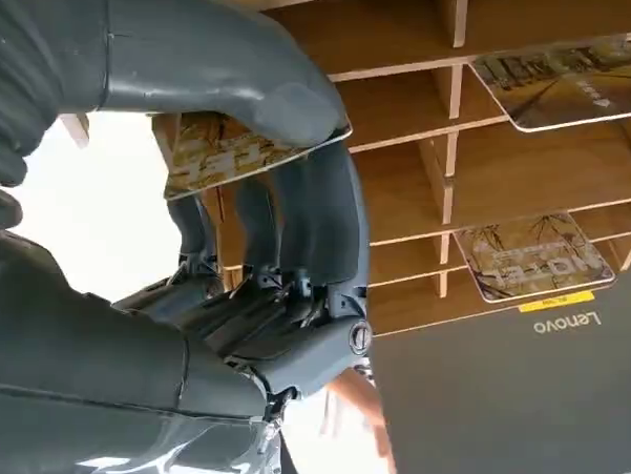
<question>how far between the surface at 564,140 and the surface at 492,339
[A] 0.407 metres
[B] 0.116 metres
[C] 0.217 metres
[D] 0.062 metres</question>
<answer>[C]</answer>
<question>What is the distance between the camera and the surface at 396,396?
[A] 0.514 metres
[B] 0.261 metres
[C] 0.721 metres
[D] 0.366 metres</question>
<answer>[D]</answer>
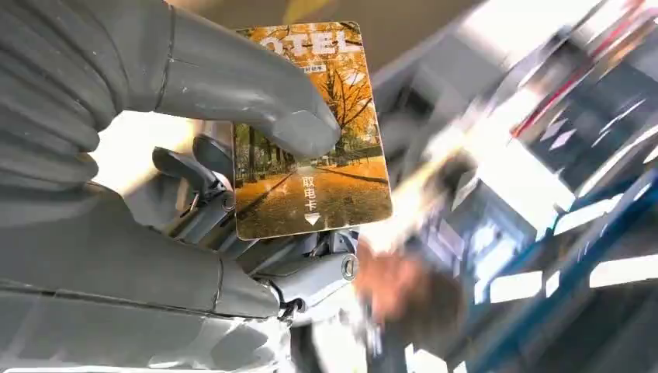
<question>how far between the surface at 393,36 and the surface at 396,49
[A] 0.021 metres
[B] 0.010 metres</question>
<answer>[A]</answer>
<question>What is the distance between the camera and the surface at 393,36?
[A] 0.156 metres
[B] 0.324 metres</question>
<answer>[B]</answer>
